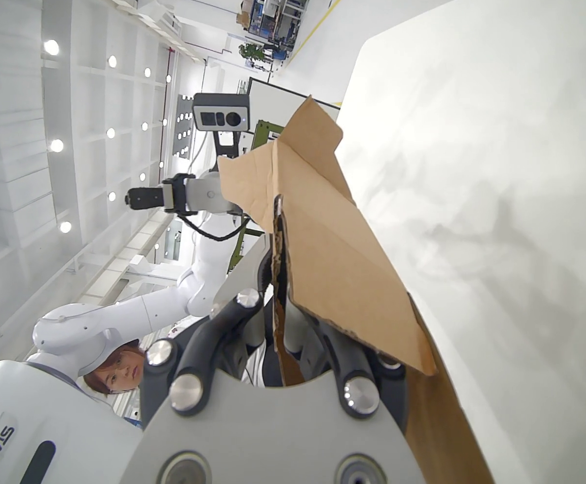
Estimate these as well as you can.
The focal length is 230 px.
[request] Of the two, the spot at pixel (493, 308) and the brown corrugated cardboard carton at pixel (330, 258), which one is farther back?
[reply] spot at pixel (493, 308)
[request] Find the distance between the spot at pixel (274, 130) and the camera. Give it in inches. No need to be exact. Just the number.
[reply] 33
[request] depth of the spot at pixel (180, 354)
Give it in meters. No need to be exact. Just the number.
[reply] 0.07
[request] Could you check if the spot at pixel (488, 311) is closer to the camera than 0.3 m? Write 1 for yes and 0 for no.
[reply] 1
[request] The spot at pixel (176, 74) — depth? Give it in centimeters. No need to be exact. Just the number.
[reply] 541
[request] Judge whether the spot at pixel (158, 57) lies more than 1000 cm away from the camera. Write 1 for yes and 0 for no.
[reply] 0
